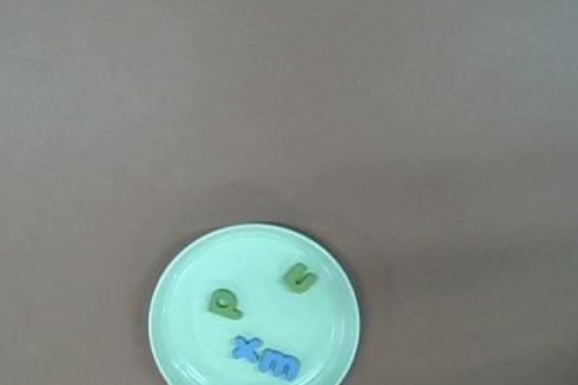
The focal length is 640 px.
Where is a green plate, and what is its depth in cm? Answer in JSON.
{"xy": [198, 366], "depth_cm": 62.8}
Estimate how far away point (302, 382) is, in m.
0.62
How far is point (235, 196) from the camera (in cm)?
60.3
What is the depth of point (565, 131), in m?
0.59
